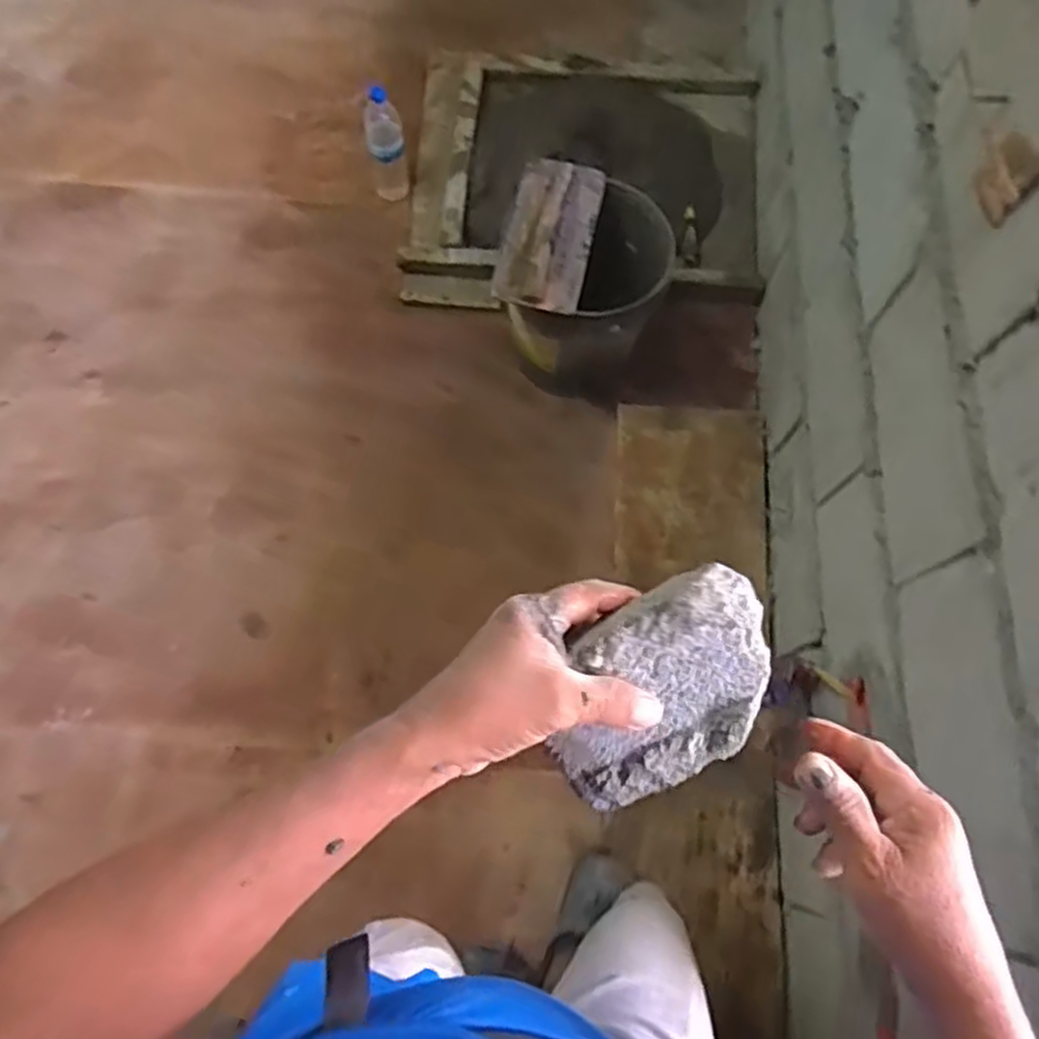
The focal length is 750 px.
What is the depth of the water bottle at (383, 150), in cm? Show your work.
Endpoints: (376, 84), (393, 201)
Real size ~ 25.5 cm
Apparent size = sqrt((393 - 376)**2 + (201 - 84)**2) = 118 px
Depth = focal length * real size / apparent size = 750 * 25.5 / 118 = 162.1 cm
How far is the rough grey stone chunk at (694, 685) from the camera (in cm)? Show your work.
Endpoints: (547, 747), (764, 634)
Real size ~ 14.1 cm
Apparent size = sqrt((764 - 547)**2 + (747 - 634)**2) = 245 px
Depth = focal length * real size / apparent size = 750 * 14.1 / 245 = 43.2 cm
